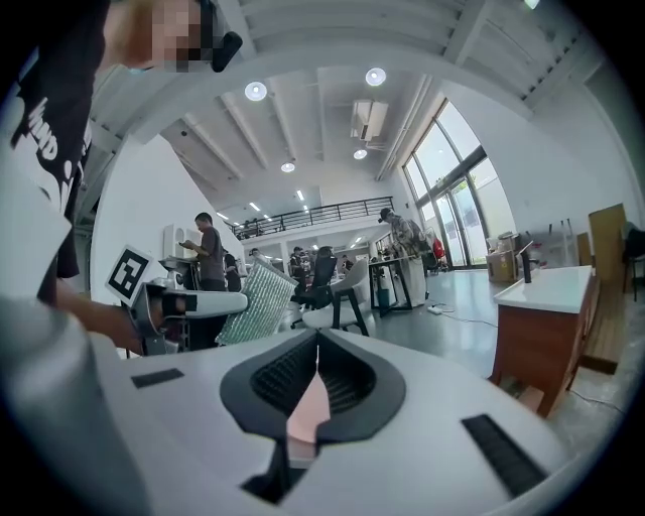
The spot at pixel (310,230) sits 6.0 meters from the camera.
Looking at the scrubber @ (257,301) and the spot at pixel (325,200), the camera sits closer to the scrubber @ (257,301).
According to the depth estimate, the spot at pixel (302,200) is 6.3 meters from the camera.
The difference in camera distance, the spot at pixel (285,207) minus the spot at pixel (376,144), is 1.5 meters.
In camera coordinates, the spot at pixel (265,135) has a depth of 4.6 meters.
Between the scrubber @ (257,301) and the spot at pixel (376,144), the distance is 6.5 meters.
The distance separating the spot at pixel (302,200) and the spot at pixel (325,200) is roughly 0.9 meters.
